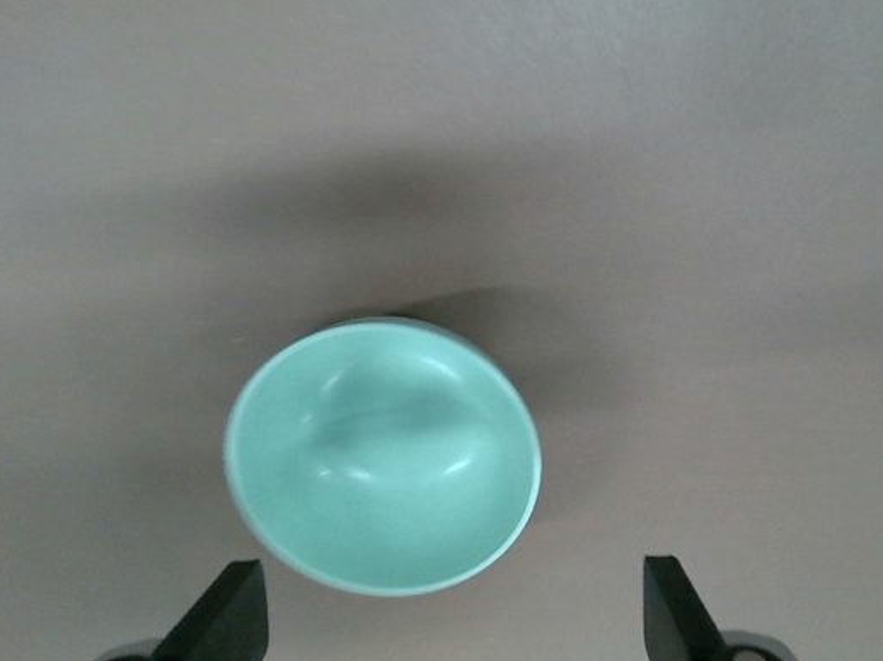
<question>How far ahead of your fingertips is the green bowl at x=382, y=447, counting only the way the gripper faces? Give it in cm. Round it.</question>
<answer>roughly 16 cm</answer>
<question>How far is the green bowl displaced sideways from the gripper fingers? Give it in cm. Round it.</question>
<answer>left by 4 cm</answer>
